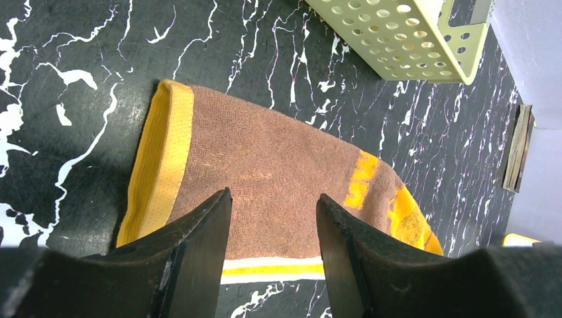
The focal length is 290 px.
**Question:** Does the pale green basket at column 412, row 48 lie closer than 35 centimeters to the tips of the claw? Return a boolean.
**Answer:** True

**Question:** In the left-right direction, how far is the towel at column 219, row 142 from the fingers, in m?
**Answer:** 0.035 meters to the left.

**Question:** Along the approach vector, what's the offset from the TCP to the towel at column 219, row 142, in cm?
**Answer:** 4.9 centimeters.

